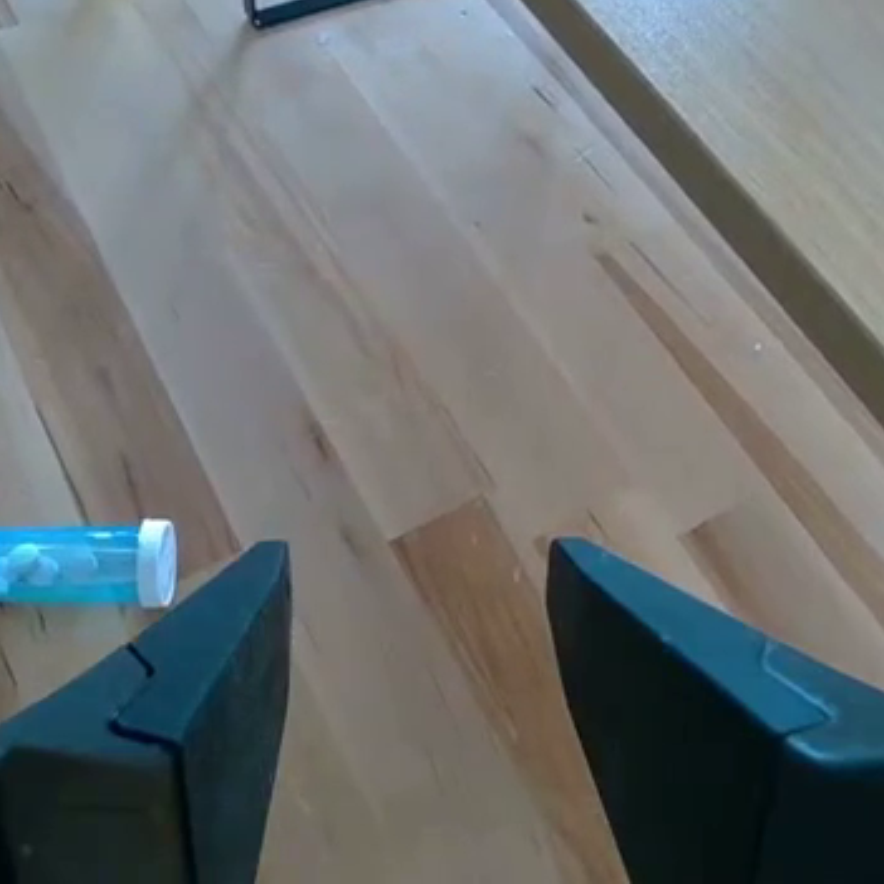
Figure out whether the blue bottle lies left or right of the hand. I'd say left.
How far is the blue bottle in front of your fingers, counting only the direction they point in centimeters? 12 centimetres more.
